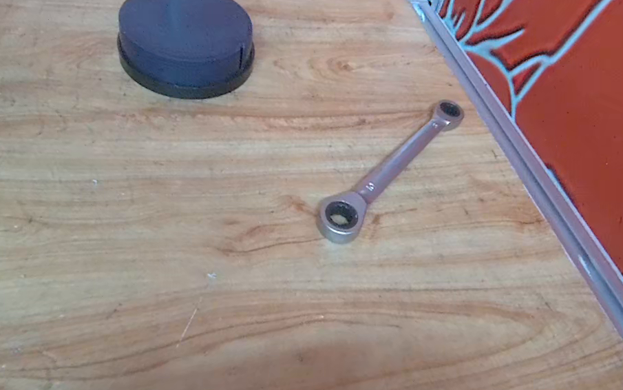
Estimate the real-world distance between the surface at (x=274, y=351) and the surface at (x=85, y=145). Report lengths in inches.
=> 5.4 in.
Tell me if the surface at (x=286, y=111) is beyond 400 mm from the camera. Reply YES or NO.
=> NO.
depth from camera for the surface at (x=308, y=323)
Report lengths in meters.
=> 0.196 m.
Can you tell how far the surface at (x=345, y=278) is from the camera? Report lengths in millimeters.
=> 216 mm.
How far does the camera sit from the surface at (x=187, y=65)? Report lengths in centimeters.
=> 26.1 cm.
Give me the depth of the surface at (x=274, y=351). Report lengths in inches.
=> 7.3 in.
